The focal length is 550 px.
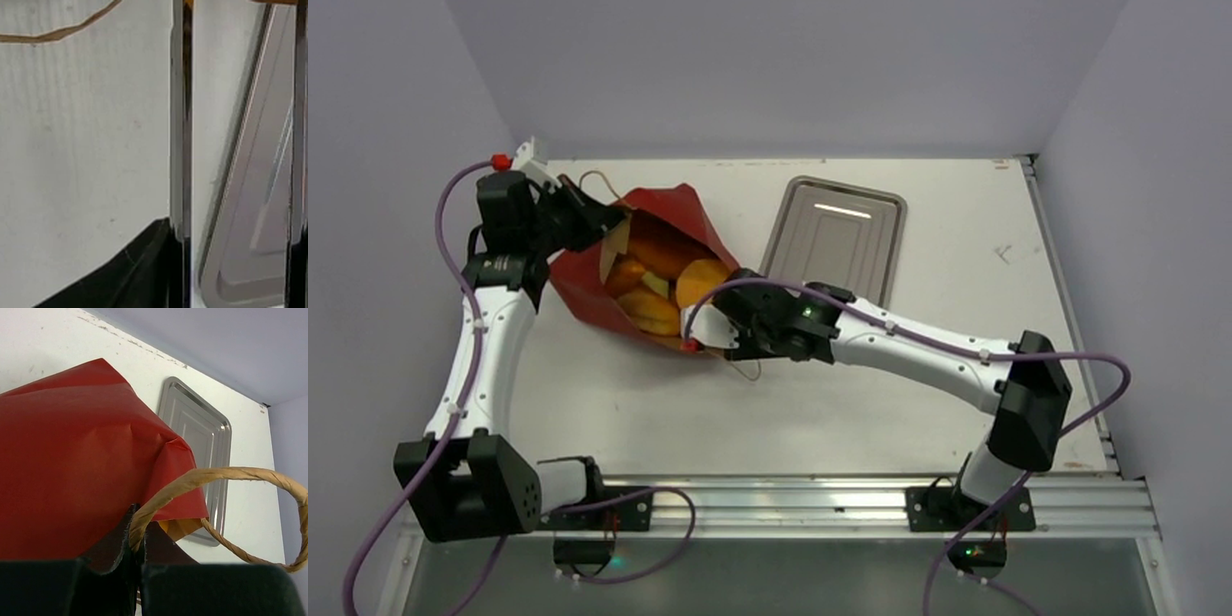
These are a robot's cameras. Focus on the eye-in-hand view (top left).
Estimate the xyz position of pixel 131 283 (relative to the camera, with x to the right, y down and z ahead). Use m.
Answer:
(-0.003, 0.021, 0.092)

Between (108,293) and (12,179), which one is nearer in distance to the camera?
(108,293)

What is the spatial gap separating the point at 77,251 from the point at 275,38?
0.169 metres

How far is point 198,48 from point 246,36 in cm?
3.0

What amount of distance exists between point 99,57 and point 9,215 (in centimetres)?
9.7

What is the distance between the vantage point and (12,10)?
0.834 ft

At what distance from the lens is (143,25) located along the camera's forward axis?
28.1cm

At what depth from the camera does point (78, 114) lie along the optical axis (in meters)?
0.292

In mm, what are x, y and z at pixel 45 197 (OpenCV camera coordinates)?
(-57, 23, 307)

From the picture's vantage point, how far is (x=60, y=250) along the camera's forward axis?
32.8cm

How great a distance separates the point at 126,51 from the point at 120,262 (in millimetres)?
196

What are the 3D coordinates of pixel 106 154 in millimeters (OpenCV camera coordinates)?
(-25, 0, 309)

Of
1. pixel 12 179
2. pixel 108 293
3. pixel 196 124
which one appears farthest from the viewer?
pixel 196 124

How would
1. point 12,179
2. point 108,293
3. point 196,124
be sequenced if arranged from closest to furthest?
point 108,293
point 12,179
point 196,124

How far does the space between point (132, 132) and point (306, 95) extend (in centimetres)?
11.1

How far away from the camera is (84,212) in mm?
322

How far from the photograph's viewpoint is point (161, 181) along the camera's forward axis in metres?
0.333

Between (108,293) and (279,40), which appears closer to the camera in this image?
(108,293)

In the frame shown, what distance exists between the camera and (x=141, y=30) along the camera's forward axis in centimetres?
28.1

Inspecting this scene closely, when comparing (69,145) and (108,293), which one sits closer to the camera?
(108,293)

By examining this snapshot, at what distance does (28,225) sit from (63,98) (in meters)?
0.075

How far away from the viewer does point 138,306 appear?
0.085 m

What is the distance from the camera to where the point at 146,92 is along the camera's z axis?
300 millimetres
